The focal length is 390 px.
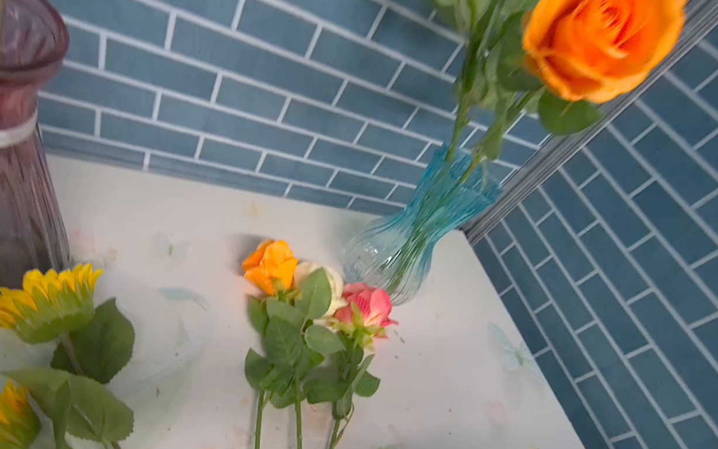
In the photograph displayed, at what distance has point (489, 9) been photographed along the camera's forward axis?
418 mm

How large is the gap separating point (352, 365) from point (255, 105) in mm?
323

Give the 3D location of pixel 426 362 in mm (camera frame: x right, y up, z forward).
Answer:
(89, -178, 538)

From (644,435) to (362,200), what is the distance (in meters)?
0.518

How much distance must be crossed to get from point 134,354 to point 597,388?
66.8cm

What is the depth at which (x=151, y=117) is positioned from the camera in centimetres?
45.7

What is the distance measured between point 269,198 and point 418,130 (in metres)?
0.248

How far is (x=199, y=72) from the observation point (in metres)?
0.449

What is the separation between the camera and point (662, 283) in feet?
2.054

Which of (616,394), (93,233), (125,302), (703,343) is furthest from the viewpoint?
(616,394)

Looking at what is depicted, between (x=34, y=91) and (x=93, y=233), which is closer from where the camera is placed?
(x=34, y=91)

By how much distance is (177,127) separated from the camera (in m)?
0.482

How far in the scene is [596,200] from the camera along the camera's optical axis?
71.0cm

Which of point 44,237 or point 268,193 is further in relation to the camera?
point 268,193

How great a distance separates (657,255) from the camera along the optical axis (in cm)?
63.8

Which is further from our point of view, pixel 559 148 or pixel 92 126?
pixel 559 148

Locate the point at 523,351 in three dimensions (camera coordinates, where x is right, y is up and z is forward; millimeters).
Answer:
(262, -199, 682)

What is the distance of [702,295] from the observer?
59.4 centimetres

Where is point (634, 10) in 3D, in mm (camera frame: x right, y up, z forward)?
(143, 104, 267)

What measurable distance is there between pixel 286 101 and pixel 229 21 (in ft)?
0.375

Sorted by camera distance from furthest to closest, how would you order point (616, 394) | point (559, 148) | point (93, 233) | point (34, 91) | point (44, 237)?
point (559, 148), point (616, 394), point (93, 233), point (44, 237), point (34, 91)

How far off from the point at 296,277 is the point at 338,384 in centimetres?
12.6

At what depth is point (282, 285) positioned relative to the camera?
17.07 inches
